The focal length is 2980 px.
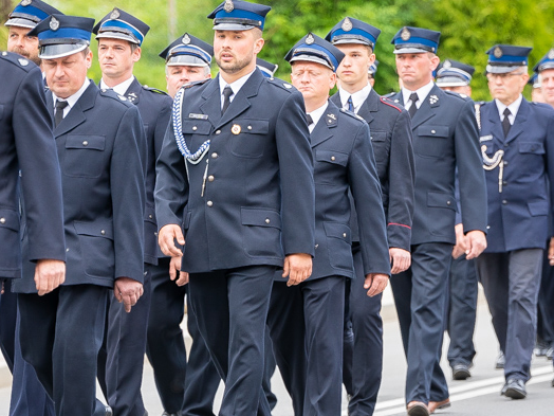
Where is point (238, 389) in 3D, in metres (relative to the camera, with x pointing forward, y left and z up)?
(15.73, 0.20, -0.96)

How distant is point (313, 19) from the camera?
44.0 meters

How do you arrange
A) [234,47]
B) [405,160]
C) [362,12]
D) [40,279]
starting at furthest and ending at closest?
1. [362,12]
2. [405,160]
3. [234,47]
4. [40,279]

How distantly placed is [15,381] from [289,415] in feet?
14.7

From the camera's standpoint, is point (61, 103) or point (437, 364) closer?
point (61, 103)

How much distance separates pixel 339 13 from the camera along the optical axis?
43.9m

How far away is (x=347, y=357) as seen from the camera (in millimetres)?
19076

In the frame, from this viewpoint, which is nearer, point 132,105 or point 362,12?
point 132,105

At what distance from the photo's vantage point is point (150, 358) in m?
19.8

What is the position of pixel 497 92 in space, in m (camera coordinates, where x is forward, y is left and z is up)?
(24.01, -1.78, 0.93)

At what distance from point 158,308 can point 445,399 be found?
2.33 meters

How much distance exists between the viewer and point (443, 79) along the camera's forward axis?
27652mm

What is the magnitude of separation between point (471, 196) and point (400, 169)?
1386 mm

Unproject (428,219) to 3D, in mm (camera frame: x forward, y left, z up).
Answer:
(20746, -1057, -81)

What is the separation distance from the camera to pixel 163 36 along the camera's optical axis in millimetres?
46714

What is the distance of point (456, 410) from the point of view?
20913mm

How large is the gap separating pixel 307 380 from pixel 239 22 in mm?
2486

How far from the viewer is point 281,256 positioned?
16.1 meters

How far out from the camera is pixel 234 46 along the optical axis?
53.6ft

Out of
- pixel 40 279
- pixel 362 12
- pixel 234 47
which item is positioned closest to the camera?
pixel 40 279

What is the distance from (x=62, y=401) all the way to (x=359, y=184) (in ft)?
12.7

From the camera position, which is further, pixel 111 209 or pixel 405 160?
pixel 405 160

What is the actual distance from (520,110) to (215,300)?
25.2 feet
